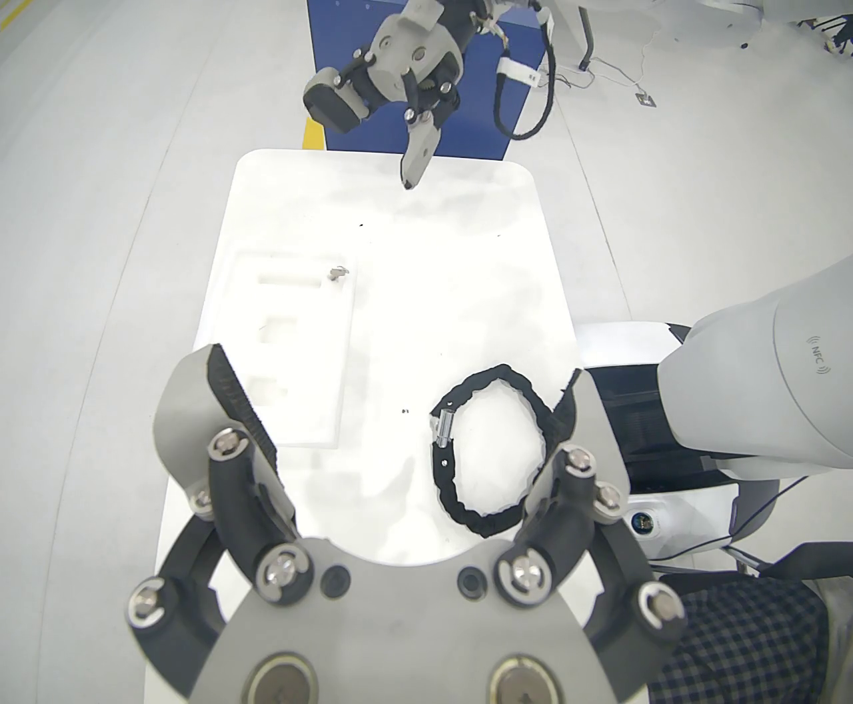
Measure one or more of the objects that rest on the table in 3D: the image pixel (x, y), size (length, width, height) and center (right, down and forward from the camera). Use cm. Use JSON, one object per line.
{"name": "white foam tray", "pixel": [282, 319], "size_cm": [29.0, 20.5, 4.1], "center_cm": [-21.2, -1.8, 44.3]}

